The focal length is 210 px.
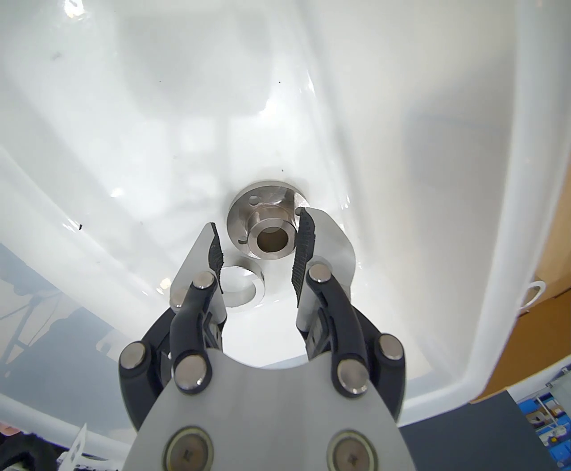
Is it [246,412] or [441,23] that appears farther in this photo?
[441,23]

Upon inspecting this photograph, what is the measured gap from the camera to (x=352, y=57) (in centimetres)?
10.0

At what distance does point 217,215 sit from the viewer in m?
0.14

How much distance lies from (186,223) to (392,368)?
0.437ft

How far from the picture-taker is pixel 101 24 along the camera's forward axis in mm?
87

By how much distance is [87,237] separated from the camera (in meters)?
0.14

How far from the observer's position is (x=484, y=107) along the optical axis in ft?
0.37

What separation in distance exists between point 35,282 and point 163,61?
0.20 metres

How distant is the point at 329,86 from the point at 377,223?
9.7 cm

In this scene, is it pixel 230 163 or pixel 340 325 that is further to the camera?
pixel 230 163

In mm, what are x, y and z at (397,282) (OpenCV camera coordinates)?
(113, 49, 188)

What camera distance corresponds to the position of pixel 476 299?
0.15m

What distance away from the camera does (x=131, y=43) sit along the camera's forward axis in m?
0.09

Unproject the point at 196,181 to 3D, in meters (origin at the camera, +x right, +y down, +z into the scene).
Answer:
(-0.046, -0.029, 0.129)

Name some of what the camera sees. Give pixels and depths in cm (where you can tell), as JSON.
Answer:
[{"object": "metal flanged hub", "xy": [266, 219], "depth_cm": 12.3}, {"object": "white tray", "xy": [401, 134], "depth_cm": 12.1}, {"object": "plain metal ring", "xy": [242, 285]}]

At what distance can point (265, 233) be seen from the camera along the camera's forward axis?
0.13 meters

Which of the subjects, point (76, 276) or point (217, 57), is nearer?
point (217, 57)

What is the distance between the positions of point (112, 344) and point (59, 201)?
0.16 meters
